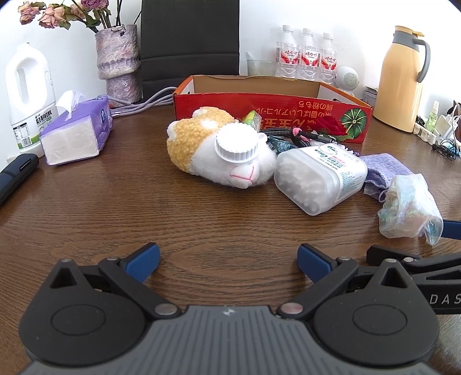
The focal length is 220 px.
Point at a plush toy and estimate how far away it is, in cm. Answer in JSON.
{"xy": [212, 146], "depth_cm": 19.3}
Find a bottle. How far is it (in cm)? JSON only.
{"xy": [287, 47], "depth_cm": 47.7}
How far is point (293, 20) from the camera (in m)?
0.46
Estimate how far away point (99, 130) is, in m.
0.28
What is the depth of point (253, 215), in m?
0.19
